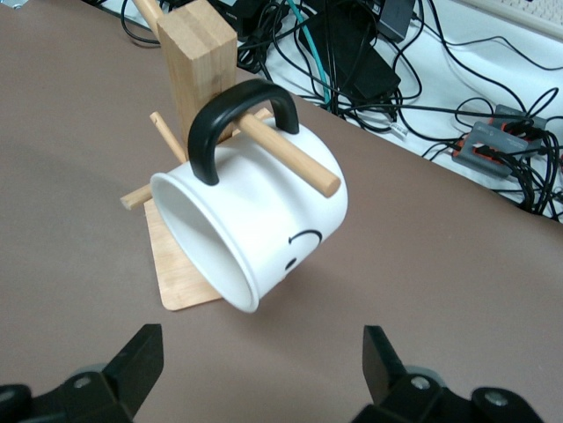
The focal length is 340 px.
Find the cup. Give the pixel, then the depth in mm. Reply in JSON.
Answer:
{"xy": [254, 226], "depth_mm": 167}

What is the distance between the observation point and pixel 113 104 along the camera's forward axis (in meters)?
0.498

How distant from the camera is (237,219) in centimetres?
16.3

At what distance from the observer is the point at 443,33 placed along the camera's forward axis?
62.1 cm

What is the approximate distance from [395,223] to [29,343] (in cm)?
49.2

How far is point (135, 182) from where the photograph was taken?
0.466m

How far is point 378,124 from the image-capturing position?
0.550 m

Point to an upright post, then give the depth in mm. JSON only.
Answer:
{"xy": [198, 54], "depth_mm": 139}

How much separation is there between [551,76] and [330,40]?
429mm

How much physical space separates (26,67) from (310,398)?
60.5 centimetres

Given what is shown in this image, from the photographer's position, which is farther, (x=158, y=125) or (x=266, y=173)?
(x=158, y=125)

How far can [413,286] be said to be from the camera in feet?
1.582

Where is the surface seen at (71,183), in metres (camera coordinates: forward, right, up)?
(0.452, -0.284, 0.042)

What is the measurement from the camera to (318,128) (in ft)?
1.765

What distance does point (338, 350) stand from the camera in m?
0.438

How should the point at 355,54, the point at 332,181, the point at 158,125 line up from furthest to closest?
the point at 355,54, the point at 158,125, the point at 332,181

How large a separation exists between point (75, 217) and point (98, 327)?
145mm

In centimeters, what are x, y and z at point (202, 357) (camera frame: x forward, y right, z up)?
(40.9, -9.8, -17.1)

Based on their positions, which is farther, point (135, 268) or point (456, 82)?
point (456, 82)
